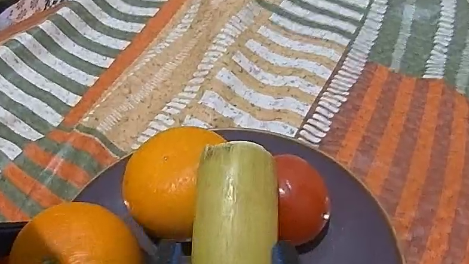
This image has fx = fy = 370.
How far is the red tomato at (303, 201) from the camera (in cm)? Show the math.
Real size ≈ 4.3 cm
Endpoints: (301, 158), (305, 243)
Size in pixels = √((305 − 301)² + (243 − 158)²) = 85 px
Depth = focal length × real size / size in pixels = 370 × 4.3 / 85 = 18.7 cm
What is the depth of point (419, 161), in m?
0.21
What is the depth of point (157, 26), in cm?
33.5
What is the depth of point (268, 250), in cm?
12.8
